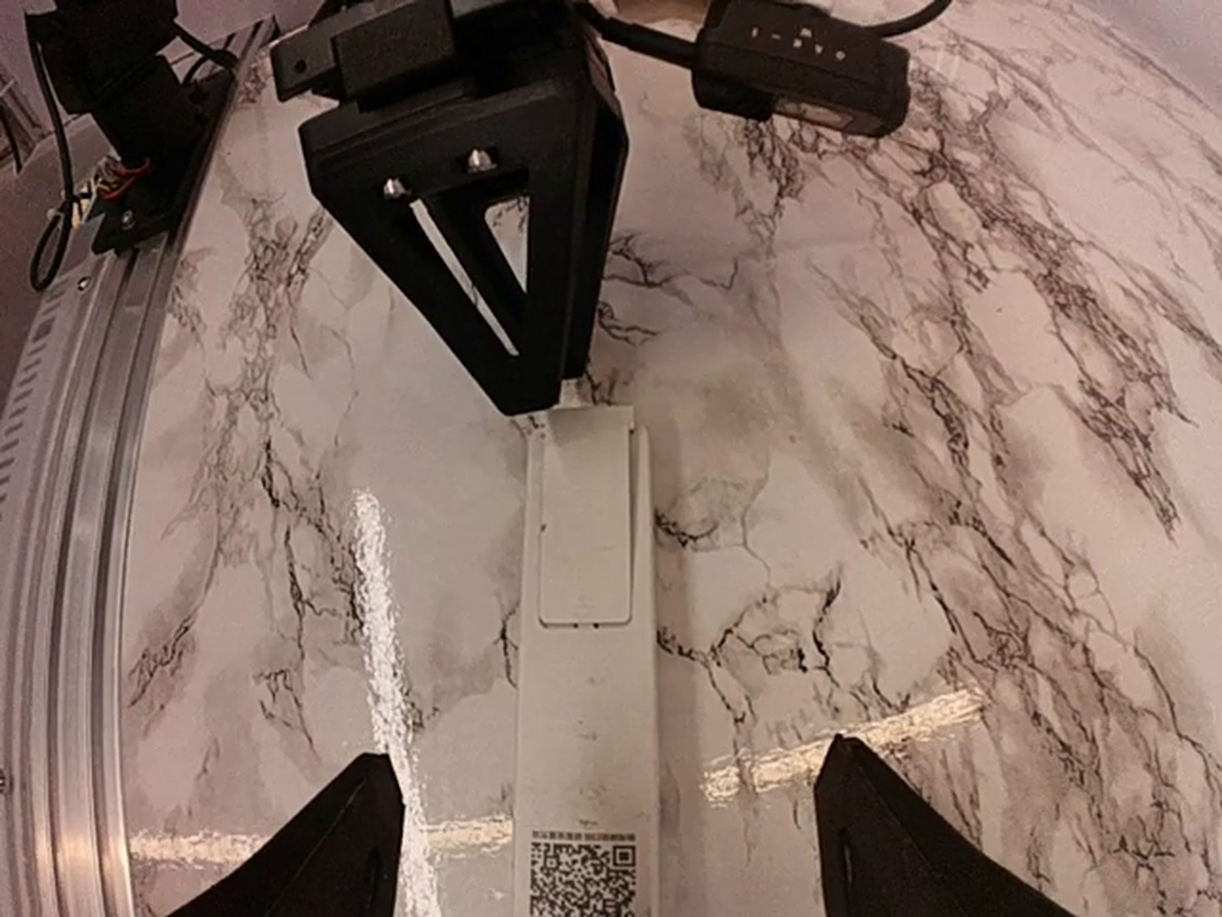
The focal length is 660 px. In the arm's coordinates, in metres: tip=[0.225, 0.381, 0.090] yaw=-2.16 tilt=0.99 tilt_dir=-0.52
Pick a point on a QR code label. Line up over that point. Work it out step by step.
QR code label: pixel (583, 874)
Going straight down, the gripper lands at: (630, 788)
Offset right in the image ≈ -0.011 m
Offset up in the image ≈ -0.021 m
Image right, in the arm's axes = (cos(yaw), sin(yaw)) = (cos(-2.16), sin(-2.16)) = (-0.556, -0.831)
Image up, in the arm's axes = (-sin(yaw), cos(yaw)) = (0.831, -0.556)
Move = offset right × image right + offset up × image up = -0.011 × (-0.556, -0.831) + (-0.021) × (0.831, -0.556) = (-0.011, 0.021) m
Goal = tip + move = (0.225, 0.381) + (-0.011, 0.021) = (0.214, 0.402) m
Distance to move = √((-0.011)² + 0.021²) = 0.024 m
Lined up before the move (within 0.02 m)? 0.024 ≥ 0.02, so no
